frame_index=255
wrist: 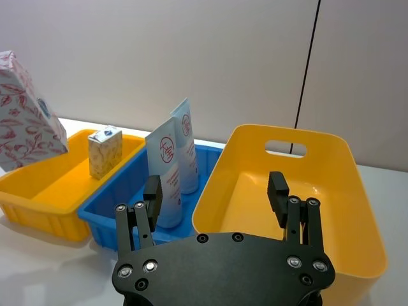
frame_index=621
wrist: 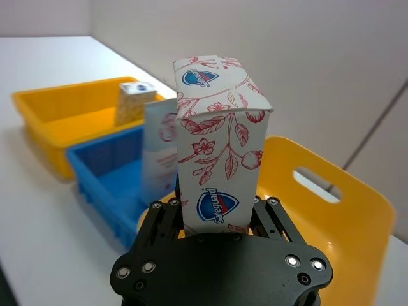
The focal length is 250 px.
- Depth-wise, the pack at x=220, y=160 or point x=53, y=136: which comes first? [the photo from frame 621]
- The pack at x=220, y=160
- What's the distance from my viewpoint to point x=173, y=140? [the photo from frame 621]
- 308 millimeters
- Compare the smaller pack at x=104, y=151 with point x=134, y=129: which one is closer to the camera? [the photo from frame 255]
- The smaller pack at x=104, y=151
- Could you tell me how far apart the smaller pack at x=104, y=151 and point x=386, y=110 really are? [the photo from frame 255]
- 531 millimeters
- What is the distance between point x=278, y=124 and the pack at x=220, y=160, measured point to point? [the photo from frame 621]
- 441 millimeters
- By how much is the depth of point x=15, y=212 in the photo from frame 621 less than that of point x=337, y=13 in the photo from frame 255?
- 92 millimeters
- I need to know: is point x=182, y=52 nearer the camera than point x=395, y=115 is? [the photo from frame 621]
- No
